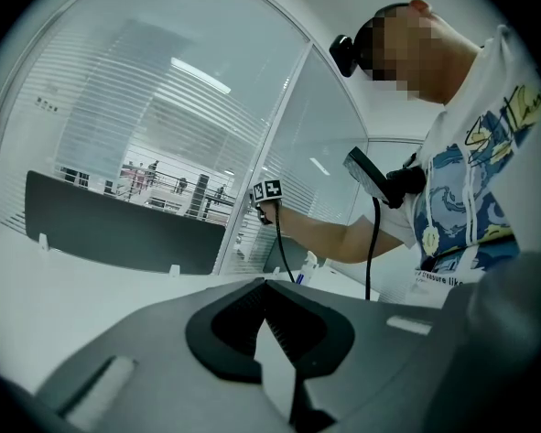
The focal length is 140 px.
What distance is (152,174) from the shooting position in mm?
371

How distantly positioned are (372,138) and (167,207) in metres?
2.125

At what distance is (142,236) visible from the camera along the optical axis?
36.0cm

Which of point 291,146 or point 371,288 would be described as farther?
point 371,288

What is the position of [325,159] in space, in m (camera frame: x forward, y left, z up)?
(0.930, -0.403, 0.413)

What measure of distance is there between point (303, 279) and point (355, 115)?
5.343 ft

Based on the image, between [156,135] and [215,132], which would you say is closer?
[156,135]

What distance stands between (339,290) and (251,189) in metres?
0.938

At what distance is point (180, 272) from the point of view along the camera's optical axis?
0.477 metres

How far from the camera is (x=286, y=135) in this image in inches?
26.66

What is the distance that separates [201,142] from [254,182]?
0.276 m

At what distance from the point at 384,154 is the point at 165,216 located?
80.84 inches

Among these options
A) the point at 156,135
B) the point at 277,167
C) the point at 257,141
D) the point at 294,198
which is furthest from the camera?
the point at 294,198

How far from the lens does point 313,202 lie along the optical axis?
37.62 inches

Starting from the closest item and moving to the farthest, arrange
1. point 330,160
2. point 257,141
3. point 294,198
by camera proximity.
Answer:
point 257,141 → point 294,198 → point 330,160

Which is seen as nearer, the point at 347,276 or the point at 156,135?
the point at 156,135

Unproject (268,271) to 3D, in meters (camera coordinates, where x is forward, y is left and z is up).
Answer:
(0.806, 0.010, -0.334)

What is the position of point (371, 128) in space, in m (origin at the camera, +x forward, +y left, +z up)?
(1.408, -1.341, 1.149)

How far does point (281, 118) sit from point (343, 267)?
1485 mm

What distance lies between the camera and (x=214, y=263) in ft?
1.851

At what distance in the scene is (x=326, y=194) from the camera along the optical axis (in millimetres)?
1034

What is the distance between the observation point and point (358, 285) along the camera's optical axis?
3.696 feet

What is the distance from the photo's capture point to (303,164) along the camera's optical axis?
80.0 cm
